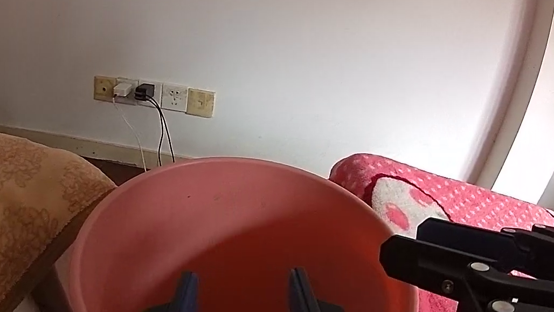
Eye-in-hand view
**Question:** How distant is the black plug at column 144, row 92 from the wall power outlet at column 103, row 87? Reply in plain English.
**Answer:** Straight line: 19 centimetres.

